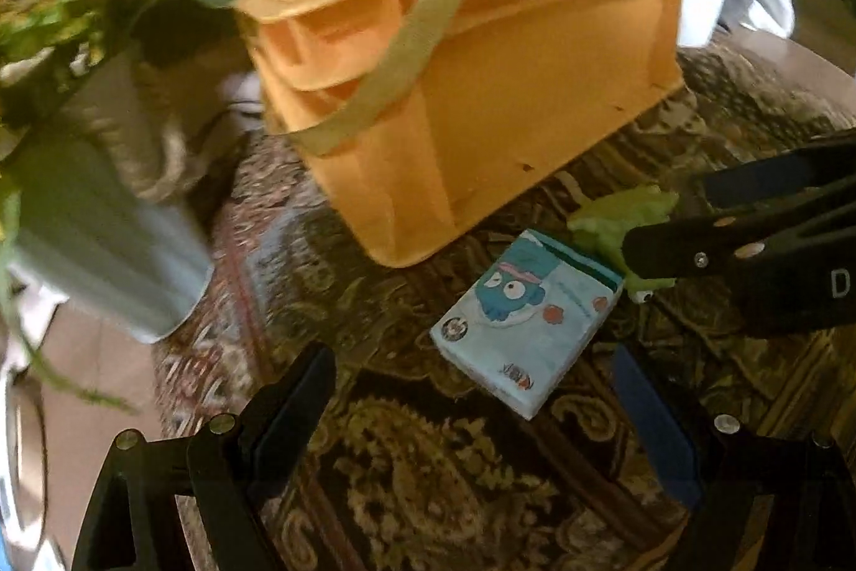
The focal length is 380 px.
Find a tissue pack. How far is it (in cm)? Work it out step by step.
Location: (528, 317)
Edge pixels: (478, 278), (581, 353)
Size in pixels = sqrt((581 - 478)^2 + (353 - 278)^2) = 127 px
Actual size: about 5.3 cm
Distance from the camera = focal length * actual size / size in pixels = 380 * 5.3 / 127 = 15.9 cm
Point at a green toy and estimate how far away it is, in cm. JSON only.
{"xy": [621, 218], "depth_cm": 16.4}
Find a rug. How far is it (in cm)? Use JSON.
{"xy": [416, 491], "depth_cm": 13.2}
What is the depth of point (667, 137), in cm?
24.8
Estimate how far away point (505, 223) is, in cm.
21.0
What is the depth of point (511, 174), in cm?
21.7
